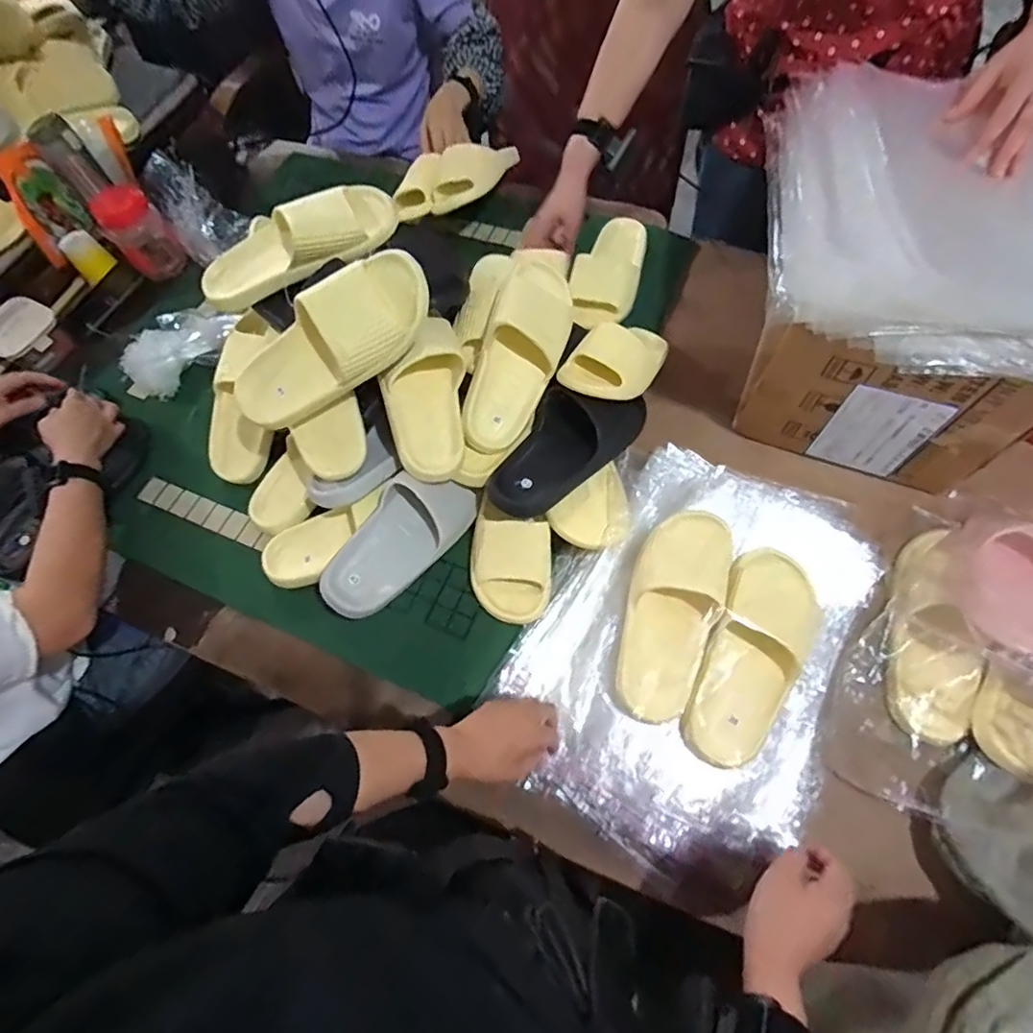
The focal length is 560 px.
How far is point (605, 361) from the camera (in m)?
0.76
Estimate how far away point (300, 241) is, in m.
0.69
